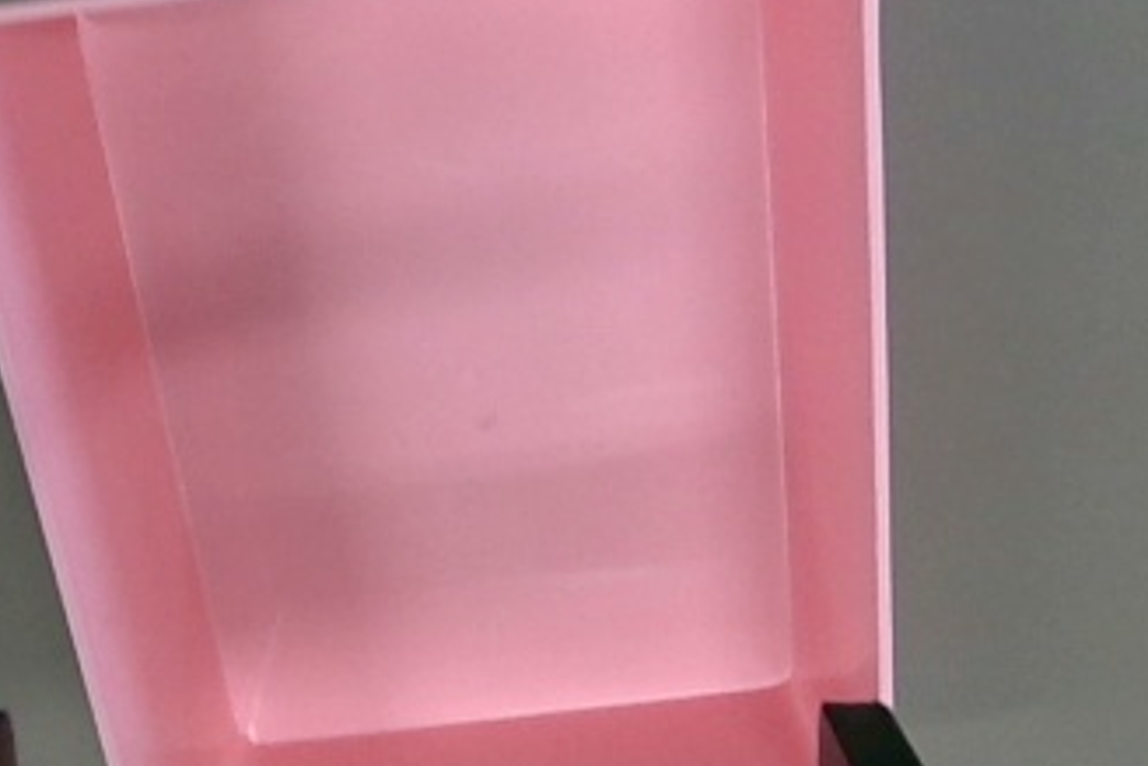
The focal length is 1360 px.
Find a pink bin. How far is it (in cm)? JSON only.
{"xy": [470, 407], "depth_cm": 48.1}
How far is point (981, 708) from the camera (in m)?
0.531
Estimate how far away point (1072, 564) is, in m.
0.510
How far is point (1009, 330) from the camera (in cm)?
47.6
